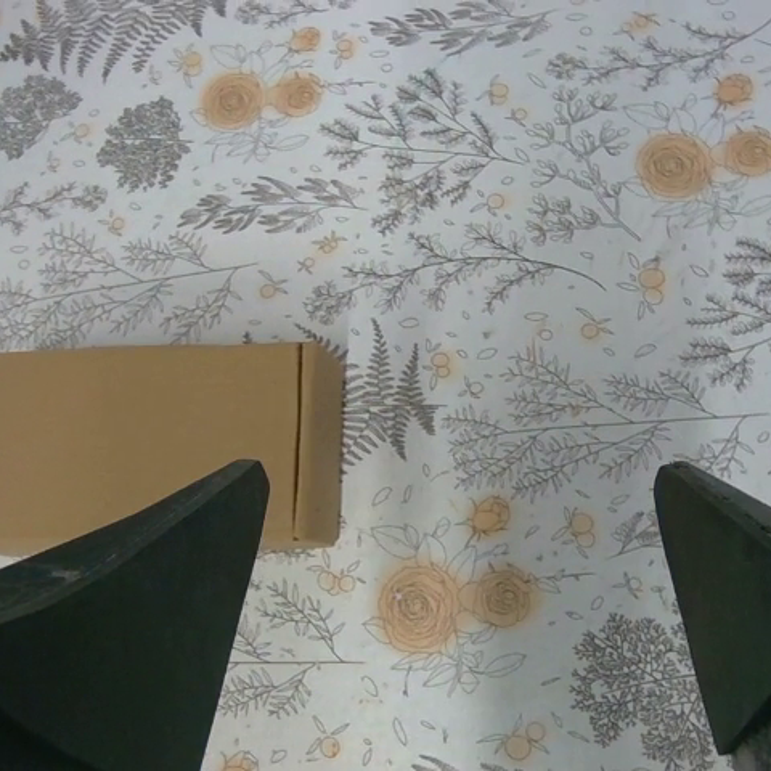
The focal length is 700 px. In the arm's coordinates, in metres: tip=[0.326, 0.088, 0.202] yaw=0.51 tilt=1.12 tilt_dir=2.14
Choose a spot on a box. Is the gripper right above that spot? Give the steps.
Box: at (89, 429)
Spot straight below the gripper: (518, 527)
Gap right in the image ≈ -0.195 m
Gap up in the image ≈ 0.044 m
Image right, in the arm's axes = (cos(yaw), sin(yaw)) = (cos(0.51), sin(0.51)) = (0.873, 0.488)
Image up, in the arm's axes = (-sin(yaw), cos(yaw)) = (-0.488, 0.873)
Move = gap right × image right + gap up × image up = -0.195 × (0.873, 0.488) + 0.044 × (-0.488, 0.873) = (-0.192, -0.057) m
New position = tip + move = (0.326, 0.088) + (-0.192, -0.057) = (0.134, 0.031) m
Length of the move = √((-0.192)² + (-0.057)²) = 0.200 m
Lined up (within 0.02 m)? 0.200 ≥ 0.02, so no
